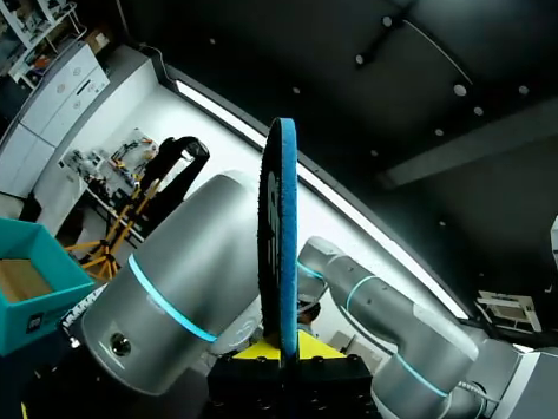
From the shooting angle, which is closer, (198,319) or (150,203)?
(198,319)

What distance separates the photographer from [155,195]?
2.356m

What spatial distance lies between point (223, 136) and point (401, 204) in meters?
2.679

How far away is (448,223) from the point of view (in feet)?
9.883

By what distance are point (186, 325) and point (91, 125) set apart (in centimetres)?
353.7

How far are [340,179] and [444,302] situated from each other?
277.9 centimetres

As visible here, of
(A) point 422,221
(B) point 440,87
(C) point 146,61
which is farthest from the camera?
(A) point 422,221

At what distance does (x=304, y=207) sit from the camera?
11.002 feet

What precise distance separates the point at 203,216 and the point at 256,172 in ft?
10.479

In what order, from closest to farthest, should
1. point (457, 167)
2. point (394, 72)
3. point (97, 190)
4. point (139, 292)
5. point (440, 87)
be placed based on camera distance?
point (139, 292) < point (440, 87) < point (394, 72) < point (457, 167) < point (97, 190)

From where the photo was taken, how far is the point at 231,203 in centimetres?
17.5

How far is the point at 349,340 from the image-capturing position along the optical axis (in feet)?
10.012

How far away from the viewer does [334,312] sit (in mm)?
3155

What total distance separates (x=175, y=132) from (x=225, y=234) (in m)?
3.532

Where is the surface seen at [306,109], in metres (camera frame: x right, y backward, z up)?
(0.349, -3.177, 1.365)

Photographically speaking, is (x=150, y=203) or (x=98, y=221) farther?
(x=98, y=221)

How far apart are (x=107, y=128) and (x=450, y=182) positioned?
4.548 meters

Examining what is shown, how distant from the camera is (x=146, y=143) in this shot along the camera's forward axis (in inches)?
121.81

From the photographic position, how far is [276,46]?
248.7 cm

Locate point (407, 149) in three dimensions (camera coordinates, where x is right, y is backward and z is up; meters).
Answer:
(1.414, -2.468, 0.705)

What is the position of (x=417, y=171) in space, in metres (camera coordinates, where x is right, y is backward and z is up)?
(1.471, -2.376, 0.440)

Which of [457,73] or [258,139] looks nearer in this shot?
[457,73]

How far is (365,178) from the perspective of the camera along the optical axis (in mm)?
3216
